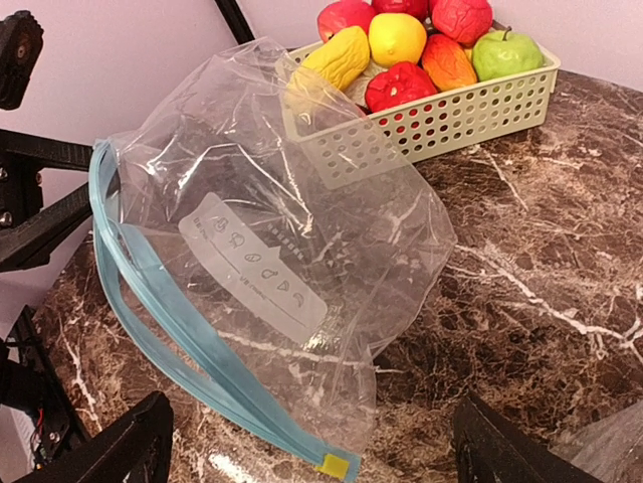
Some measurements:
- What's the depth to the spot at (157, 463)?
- About 80 millimeters
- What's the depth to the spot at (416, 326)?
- About 258 millimeters
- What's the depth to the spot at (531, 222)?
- About 268 millimeters
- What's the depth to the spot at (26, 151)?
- About 126 millimeters
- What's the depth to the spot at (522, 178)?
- About 295 millimeters
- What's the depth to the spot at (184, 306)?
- About 110 millimeters
